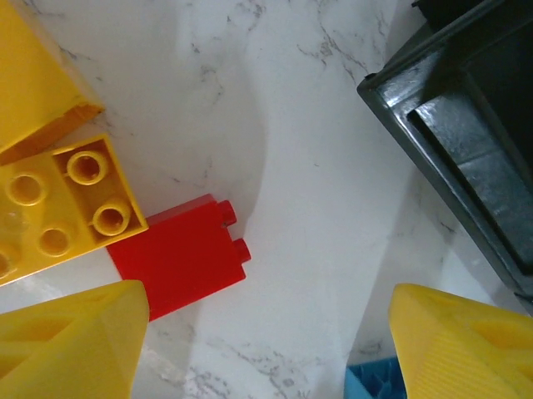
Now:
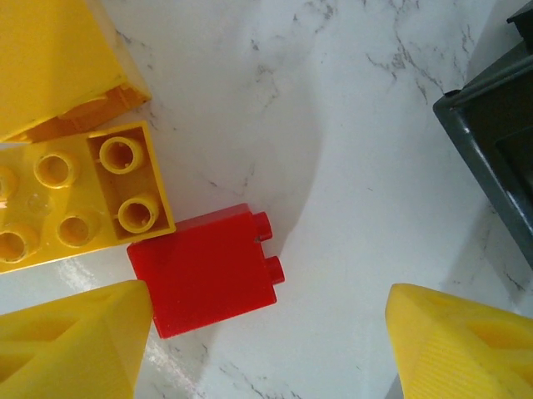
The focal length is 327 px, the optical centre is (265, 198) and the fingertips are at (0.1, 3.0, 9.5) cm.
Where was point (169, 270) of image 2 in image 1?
[148, 264]
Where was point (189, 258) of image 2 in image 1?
[164, 250]
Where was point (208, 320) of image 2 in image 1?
[187, 301]
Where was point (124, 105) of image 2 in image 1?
[81, 119]
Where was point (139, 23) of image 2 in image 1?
[81, 38]
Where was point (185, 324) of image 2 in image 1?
[166, 307]
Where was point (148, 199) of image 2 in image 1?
[119, 203]
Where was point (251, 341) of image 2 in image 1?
[231, 314]
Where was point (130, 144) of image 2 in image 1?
[95, 156]
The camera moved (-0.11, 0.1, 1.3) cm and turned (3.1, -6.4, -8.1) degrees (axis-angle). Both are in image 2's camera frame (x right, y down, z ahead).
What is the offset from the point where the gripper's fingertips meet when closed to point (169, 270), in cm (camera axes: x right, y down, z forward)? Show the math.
Match in image 1: (148, 264)
Lens distortion: small
Corrected for the turn = (148, 264) rotated by (-3.1, 6.4, 8.1) degrees = (178, 266)
Disparity in x = 178 - 169 = 9 px, too small to triangulate
Depth ≈ 9.7 cm
Right of the camera = (x - centre x) * depth / focal length = (169 - 265) * 9.7 / 327 = -2.8 cm
Down from the camera = (y - centre y) * depth / focal length = (270 - 198) * 9.7 / 327 = 2.1 cm
From the fingertips = (right, down, depth) - fingertips = (-2.8, 2.1, 9.7) - (0.1, 3.0, 9.5) = (-2.9, -0.9, 0.2) cm
Between the fingers? maybe
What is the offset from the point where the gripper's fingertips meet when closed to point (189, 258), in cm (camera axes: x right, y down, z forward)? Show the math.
Match in image 1: (164, 250)
Lens distortion: small
Corrected for the turn = (164, 250) rotated by (-3.1, 6.4, 8.1) degrees = (195, 255)
Disparity in x = 195 - 189 = 6 px, too small to triangulate
Depth ≈ 9.7 cm
Right of the camera = (x - centre x) * depth / focal length = (189 - 265) * 9.7 / 327 = -2.3 cm
Down from the camera = (y - centre y) * depth / focal length = (258 - 198) * 9.7 / 327 = 1.8 cm
From the fingertips = (right, down, depth) - fingertips = (-2.3, 1.8, 9.7) - (0.1, 3.0, 9.5) = (-2.4, -1.2, 0.2) cm
Between the fingers? maybe
